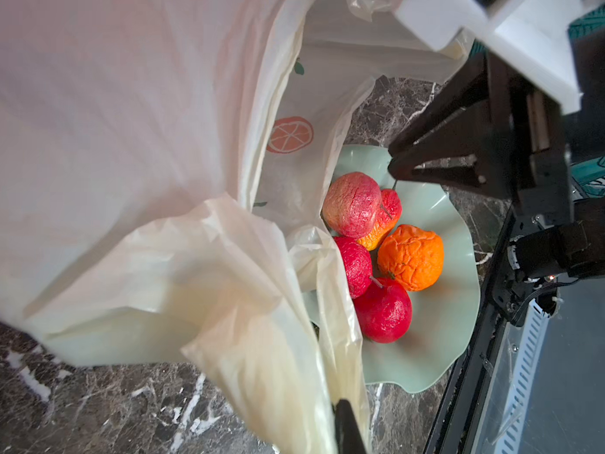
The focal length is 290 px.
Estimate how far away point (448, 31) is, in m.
0.086
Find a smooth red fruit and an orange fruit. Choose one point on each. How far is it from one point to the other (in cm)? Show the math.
Smooth red fruit: at (384, 305), depth ≈ 26.9 cm
Orange fruit: at (410, 253), depth ≈ 29.3 cm
Difference across the image ≈ 5.4 cm
Depth difference = 29.3 - 26.9 = 2.4 cm
Distance = √(difference across the image² + depth difference²) = √(5.4² + 2.4²) = 5.9 cm
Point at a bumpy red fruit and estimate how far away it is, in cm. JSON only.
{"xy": [352, 198], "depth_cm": 25.7}
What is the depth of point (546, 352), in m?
0.438
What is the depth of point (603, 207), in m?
0.332
